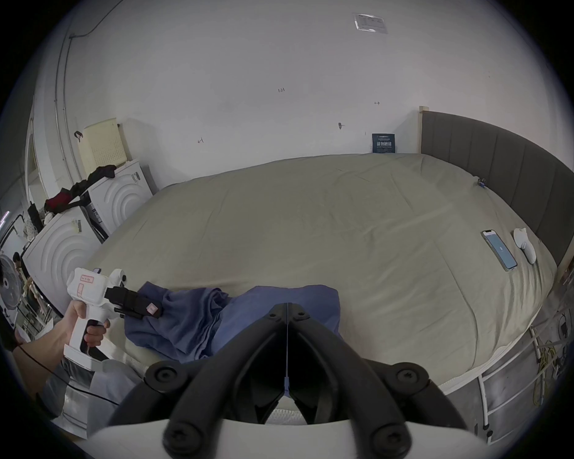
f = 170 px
pixel (299, 204) range from camera: 53.2 cm
real distance pixel (299, 204) to pixel (249, 141): 81.3 cm
pixel (264, 155) depth estimate: 113.4 cm
distance from pixel (398, 328) to pixel (395, 237): 21.3 cm
straight-line distance pixel (173, 244) to pixel (264, 155): 88.7 cm
which nearer pixel (395, 237) vs pixel (414, 142): Pixel (395, 237)
pixel (398, 328)-to-pixel (249, 141) depth gap: 88.0 cm
pixel (173, 244) camera depth: 47.6 cm
